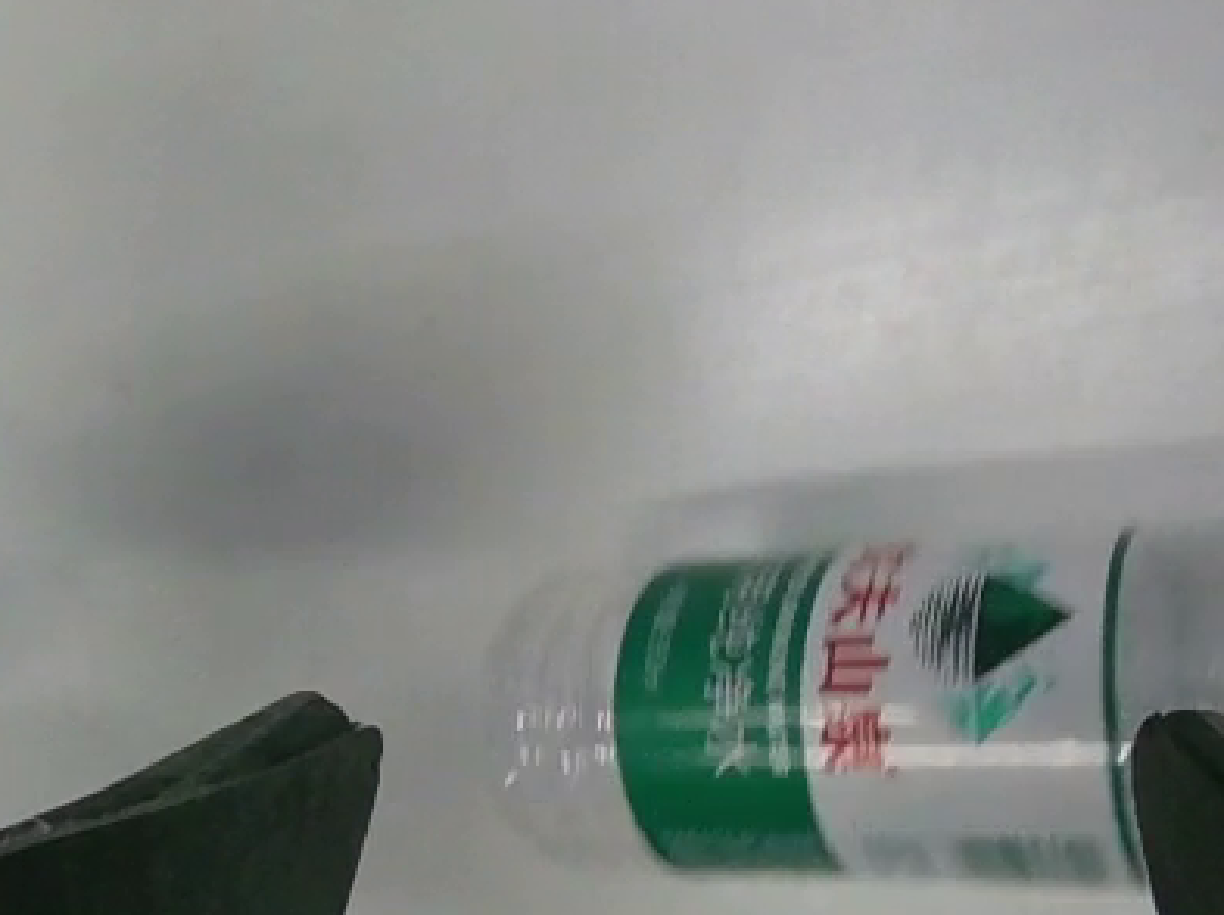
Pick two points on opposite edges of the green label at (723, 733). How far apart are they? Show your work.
True span ≈ 5.6 cm
Endpoints: (720, 563), (727, 868)
Apparent span = √((727 - 720)² + (868 - 563)²) = 305 px
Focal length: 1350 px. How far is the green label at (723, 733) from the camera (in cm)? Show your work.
Distance = focal length × true span / apparent span = 1350 × 5.6 / 305 = 24.8 cm
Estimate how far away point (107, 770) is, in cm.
39.7
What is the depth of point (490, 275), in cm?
31.9
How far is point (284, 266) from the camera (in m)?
0.344
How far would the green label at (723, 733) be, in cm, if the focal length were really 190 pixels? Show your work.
Distance = focal length × true span / apparent span = 190 × 5.6 / 305 = 3.5 cm
